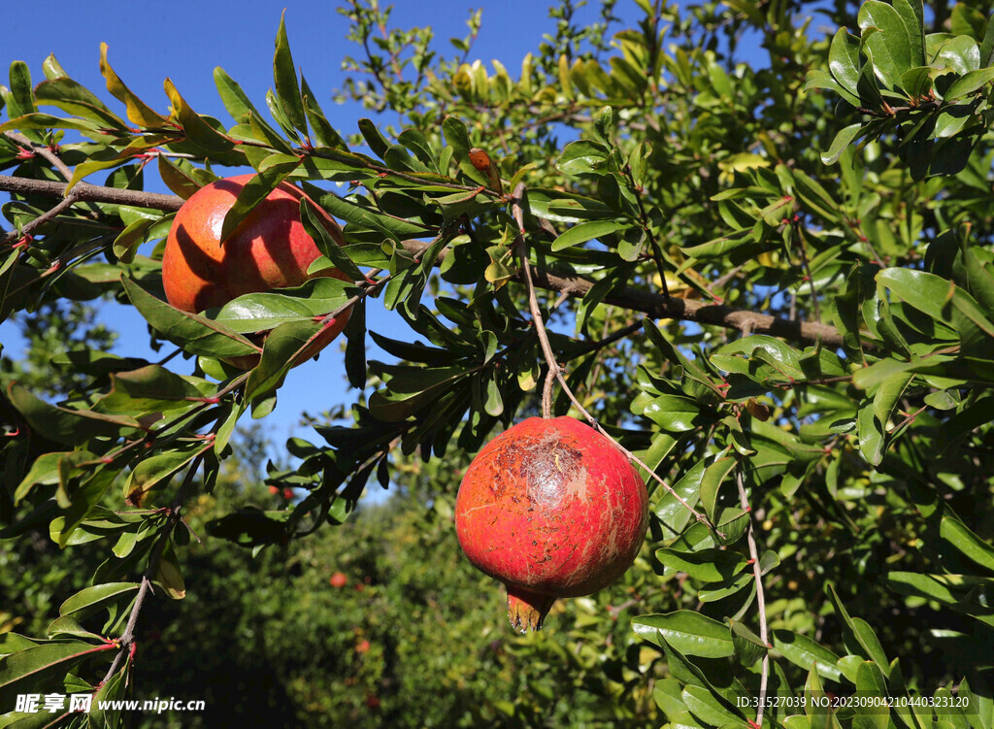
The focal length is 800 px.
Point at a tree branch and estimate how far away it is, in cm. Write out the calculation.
Location: (555, 367)
Edges: (511, 197), (719, 534)
Span in pixels = √((719 - 511)² + (534 - 197)²) = 396 px
Actual span ≈ 18.4 cm
Depth = focal length · actual span / span in pixels = 800 · 18.4 / 396 = 37.2 cm
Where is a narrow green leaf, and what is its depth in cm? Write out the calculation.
Location: (188, 326)
Edges: (121, 283), (256, 353)
Span in pixels = √((256 - 121)² + (353 - 283)²) = 152 px
Actual span ≈ 6.4 cm
Depth = focal length · actual span / span in pixels = 800 · 6.4 / 152 = 33.7 cm
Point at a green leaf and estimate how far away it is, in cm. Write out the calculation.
Location: (282, 306)
Edges: (210, 320), (353, 289)
Span in pixels = √((353 - 210)² + (320 - 289)²) = 146 px
Actual span ≈ 6.6 cm
Depth = focal length · actual span / span in pixels = 800 · 6.6 / 146 = 36.2 cm
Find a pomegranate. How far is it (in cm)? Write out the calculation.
Location: (550, 513)
Edges: (511, 624), (584, 426)
Span in pixels = √((584 - 511)² + (624 - 426)²) = 211 px
Actual span ≈ 9.1 cm
Depth = focal length · actual span / span in pixels = 800 · 9.1 / 211 = 34.5 cm
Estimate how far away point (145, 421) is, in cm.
33.5
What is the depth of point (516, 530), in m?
0.332
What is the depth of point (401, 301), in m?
0.378
